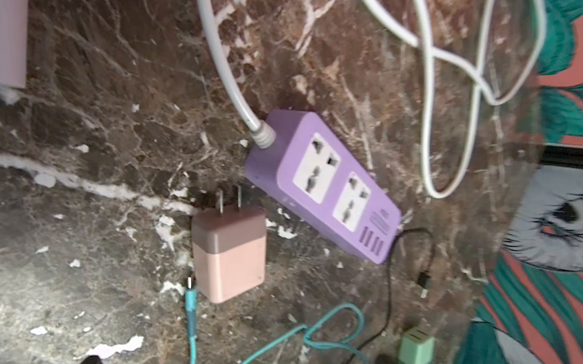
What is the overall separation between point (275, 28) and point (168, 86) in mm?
82

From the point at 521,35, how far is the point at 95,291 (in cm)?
61.0

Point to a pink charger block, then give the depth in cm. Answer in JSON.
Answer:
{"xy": [229, 260], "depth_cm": 17.4}

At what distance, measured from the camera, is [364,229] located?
0.862ft

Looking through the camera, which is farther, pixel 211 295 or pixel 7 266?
pixel 211 295

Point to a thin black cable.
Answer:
(388,288)

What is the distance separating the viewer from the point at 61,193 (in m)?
0.13

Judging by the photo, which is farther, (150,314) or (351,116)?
(351,116)

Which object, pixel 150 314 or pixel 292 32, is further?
pixel 292 32

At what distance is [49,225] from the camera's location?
128 mm

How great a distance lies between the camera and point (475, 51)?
0.42 metres

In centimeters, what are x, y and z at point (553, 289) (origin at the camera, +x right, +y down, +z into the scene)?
(48.2, 19.2, 69.2)

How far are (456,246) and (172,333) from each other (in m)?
0.45

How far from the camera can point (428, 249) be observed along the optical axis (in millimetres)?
443

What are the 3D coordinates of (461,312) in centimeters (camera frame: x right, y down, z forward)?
(28.1, 21.0, 59.5)

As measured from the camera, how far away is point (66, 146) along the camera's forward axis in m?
0.13

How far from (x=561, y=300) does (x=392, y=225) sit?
583mm

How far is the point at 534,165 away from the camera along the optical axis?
2.390 ft

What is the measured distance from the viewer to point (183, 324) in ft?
0.63
